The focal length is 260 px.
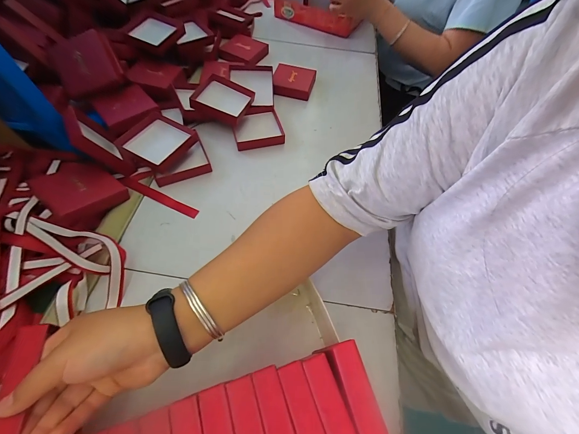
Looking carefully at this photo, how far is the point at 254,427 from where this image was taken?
200 mm

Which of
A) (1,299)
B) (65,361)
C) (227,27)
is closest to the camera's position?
(65,361)

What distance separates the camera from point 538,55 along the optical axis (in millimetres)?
152

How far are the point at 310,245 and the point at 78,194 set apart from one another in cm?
34.1

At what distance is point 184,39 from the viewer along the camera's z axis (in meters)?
0.58

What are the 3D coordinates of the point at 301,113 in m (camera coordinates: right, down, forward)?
(0.026, -0.228, 0.576)

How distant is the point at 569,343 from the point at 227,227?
37.2 cm

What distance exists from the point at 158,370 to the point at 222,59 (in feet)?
2.15

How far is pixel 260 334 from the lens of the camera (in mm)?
319

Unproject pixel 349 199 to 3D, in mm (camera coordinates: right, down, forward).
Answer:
(60, -17, 262)

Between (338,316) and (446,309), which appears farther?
(338,316)

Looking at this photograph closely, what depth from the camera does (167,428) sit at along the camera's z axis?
19.8 cm

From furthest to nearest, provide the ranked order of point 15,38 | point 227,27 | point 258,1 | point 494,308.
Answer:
point 258,1, point 227,27, point 15,38, point 494,308

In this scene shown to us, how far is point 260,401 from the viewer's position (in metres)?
0.21

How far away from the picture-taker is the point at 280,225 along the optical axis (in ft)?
0.84

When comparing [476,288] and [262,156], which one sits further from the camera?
[262,156]

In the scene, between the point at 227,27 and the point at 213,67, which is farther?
the point at 227,27

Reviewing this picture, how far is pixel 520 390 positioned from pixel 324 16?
88.7cm

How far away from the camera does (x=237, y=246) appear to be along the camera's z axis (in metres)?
0.25

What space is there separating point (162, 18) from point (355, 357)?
2.378 feet

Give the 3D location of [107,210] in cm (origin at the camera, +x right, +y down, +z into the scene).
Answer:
(-27.7, -0.9, 39.8)

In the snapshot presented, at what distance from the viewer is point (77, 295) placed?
1.077ft

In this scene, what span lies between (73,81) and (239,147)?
30.5cm
